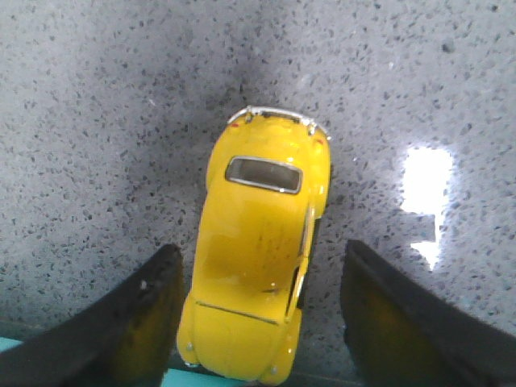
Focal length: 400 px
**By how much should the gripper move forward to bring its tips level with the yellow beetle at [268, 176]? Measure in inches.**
The yellow beetle: 1.1 inches.

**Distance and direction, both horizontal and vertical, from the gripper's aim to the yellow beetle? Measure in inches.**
Shift 0.2 inches to the right and 1.0 inches up.

